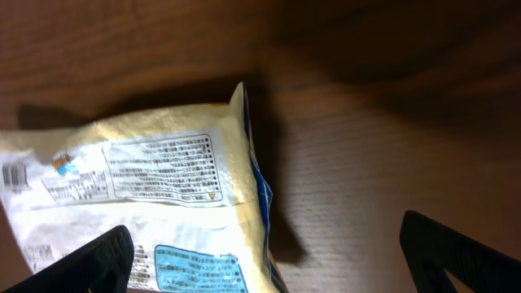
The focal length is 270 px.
Which would be the incorrect pick if the instruction was 'take the one on the right in this view', the packet at (151, 171) or the small barcode at (13, 171)? the small barcode
Scanning the picture right to left like Arabic text, which would you reach first, the small barcode at (13, 171) or the packet at (151, 171)? the packet
